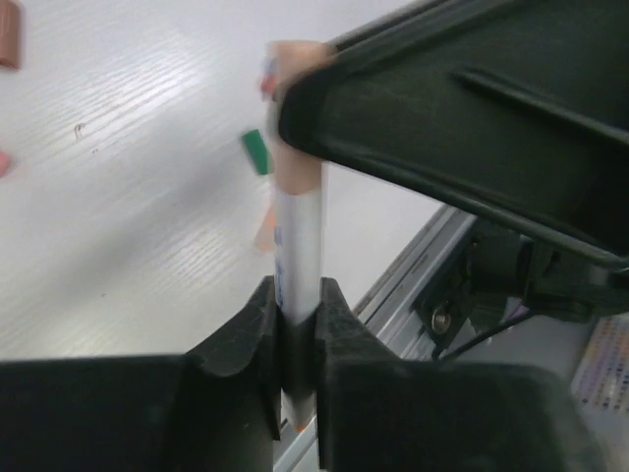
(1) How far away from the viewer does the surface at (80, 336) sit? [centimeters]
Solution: Its depth is about 21.1 cm.
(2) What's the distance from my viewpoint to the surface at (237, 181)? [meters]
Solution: Approximately 0.262 m.
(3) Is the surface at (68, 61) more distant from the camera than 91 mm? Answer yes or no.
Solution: Yes.
